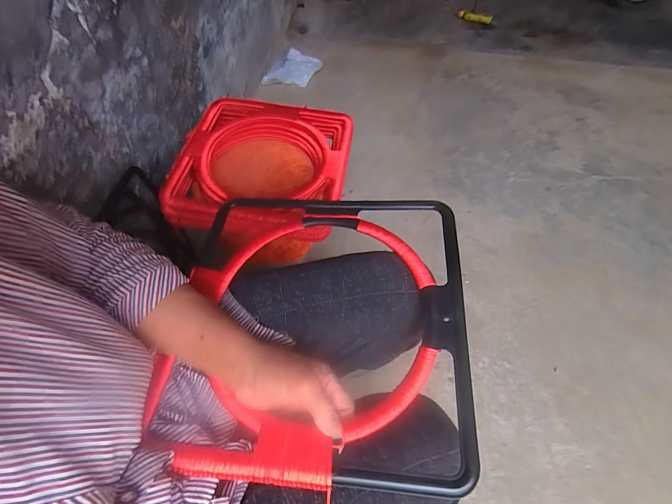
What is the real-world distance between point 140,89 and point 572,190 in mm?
1278

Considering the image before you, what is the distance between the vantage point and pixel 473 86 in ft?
4.486

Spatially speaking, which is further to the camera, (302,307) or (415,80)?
(415,80)

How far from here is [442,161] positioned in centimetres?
115.9

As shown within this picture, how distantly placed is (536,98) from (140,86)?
1.472 metres

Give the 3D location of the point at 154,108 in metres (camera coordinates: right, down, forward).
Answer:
(-0.398, -0.315, 0.709)

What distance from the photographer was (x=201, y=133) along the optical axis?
2.271ft

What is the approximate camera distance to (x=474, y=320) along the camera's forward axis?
82.8cm

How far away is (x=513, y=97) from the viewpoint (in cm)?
134.6

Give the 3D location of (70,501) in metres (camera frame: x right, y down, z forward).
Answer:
(-0.168, 0.158, 0.204)

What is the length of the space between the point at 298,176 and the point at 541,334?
2.339ft

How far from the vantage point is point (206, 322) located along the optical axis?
1.040ft

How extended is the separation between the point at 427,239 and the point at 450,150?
403mm

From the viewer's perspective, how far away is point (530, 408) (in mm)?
720

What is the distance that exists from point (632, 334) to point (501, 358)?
35.4 centimetres

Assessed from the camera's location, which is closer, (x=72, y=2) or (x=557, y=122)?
(x=72, y=2)

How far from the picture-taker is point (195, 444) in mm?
304

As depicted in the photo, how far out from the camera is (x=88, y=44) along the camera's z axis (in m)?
0.542

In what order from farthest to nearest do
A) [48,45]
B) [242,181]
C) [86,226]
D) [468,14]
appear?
[468,14] → [242,181] → [48,45] → [86,226]

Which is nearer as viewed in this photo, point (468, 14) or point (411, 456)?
point (411, 456)

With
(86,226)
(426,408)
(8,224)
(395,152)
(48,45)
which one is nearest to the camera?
(8,224)

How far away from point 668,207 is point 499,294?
2.251 ft

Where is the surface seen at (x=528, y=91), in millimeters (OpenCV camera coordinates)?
(833, -694, 1397)
